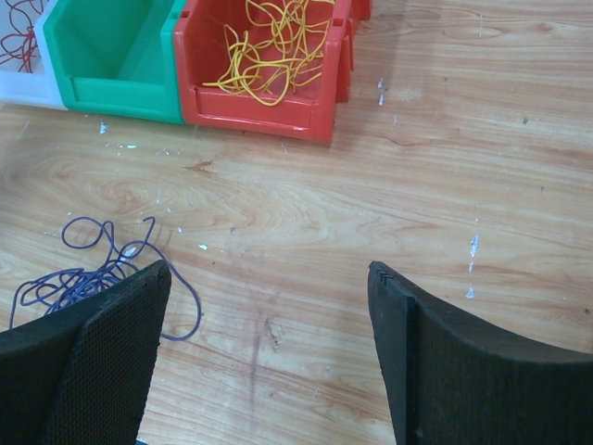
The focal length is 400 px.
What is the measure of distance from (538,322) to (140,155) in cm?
32.4

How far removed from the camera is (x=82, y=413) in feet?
0.272

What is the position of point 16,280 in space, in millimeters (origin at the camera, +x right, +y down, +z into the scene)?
(-235, 48, 324)

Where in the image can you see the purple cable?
(85,273)

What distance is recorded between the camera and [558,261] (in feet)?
0.827

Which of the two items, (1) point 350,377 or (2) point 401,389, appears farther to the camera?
(1) point 350,377

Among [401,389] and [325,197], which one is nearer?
[401,389]

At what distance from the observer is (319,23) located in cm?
34.2

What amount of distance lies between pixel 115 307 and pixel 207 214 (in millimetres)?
216

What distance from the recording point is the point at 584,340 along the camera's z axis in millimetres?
235

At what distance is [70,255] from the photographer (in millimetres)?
322

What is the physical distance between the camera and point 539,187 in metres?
0.271

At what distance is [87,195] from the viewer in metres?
0.341

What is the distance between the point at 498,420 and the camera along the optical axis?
6.1 cm

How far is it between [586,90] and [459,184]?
0.117 meters

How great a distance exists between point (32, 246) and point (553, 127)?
0.420 meters

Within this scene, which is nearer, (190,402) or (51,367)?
(51,367)

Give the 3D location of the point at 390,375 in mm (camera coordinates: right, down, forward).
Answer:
(27, 45, 117)
